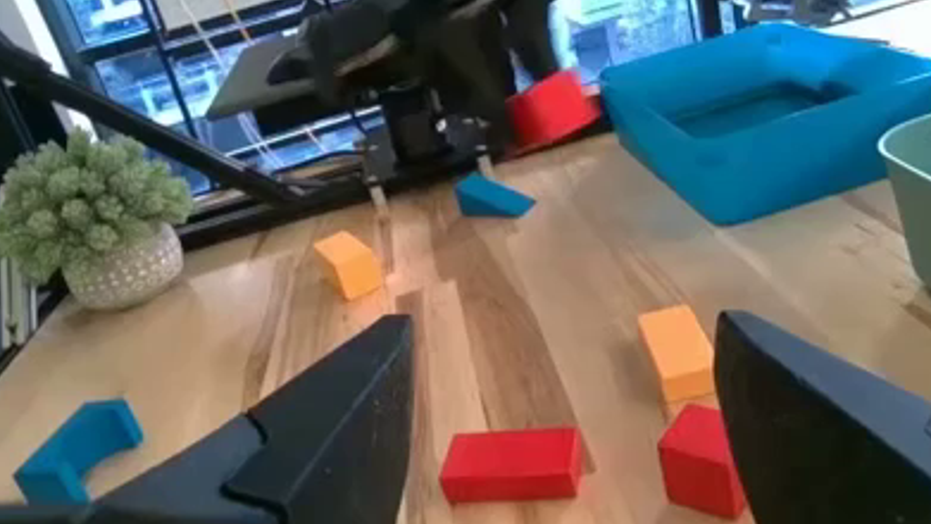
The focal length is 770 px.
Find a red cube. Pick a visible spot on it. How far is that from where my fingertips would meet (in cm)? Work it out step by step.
Where the fingertips would meet: at (576, 344), depth ≈ 10.9 cm
Red cube: at (701, 472), depth ≈ 30.1 cm
Forward = object depth - fingertip depth = 30.1 - 10.9 = 19.2 cm
Right of the fingertips ≈ 6.7 cm
Down from the fingertips ≈ 8.3 cm
Total distance = sqrt(forward^2 + right^2 + down^2) = sqrt(19.2^2 + 6.7^2 + 8.3^2) = 22.0 cm
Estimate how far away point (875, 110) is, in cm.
50.7
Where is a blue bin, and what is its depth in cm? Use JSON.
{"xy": [763, 89], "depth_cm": 74.7}
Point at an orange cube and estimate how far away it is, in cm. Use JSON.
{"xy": [351, 260], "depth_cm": 55.8}
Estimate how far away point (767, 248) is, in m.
0.488
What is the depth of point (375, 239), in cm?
65.9
